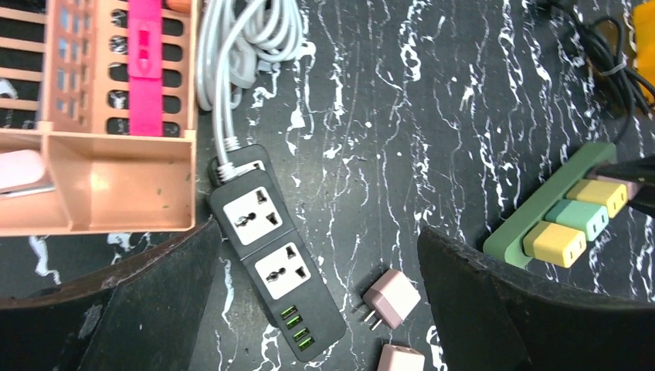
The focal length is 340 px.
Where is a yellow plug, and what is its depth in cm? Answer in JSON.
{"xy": [553, 243], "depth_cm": 35.1}
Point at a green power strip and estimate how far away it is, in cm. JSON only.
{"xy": [503, 243], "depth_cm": 37.6}
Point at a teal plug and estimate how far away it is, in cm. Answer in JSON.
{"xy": [581, 216], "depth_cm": 36.2}
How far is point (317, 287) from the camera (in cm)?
26.9
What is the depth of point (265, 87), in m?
0.33
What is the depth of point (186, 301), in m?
0.11
